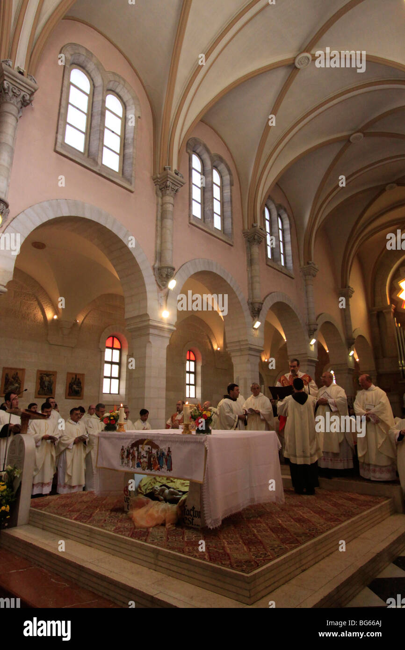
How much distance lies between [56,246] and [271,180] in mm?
7227

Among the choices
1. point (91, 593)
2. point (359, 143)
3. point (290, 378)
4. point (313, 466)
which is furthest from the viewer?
point (359, 143)

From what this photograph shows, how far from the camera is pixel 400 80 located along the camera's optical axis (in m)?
11.5

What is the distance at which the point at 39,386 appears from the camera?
1199 centimetres

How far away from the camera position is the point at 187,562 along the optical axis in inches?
139

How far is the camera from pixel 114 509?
536cm

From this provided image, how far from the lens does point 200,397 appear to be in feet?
56.2

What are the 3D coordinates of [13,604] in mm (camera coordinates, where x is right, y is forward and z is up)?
(-1592, 3402, -2361)

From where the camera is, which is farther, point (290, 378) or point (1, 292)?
point (290, 378)

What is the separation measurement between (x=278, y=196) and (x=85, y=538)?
13.9 metres

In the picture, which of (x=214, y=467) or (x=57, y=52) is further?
(x=57, y=52)

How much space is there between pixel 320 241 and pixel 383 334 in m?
7.15

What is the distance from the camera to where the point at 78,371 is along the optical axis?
1320cm

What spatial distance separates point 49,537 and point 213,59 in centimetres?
1040

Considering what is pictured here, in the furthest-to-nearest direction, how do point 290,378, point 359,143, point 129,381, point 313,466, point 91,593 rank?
point 359,143 > point 129,381 > point 290,378 > point 313,466 > point 91,593

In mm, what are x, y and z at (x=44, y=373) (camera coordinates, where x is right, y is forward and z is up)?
(-4787, 12195, -1464)

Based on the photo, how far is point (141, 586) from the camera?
334 cm

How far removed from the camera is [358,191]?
17125 millimetres

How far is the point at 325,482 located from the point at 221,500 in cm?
335

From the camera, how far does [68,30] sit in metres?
8.54

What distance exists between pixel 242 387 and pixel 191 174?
632 cm

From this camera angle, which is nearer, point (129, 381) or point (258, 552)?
point (258, 552)

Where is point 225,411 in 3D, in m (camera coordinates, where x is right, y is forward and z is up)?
(0.37, 6.63, -1.42)
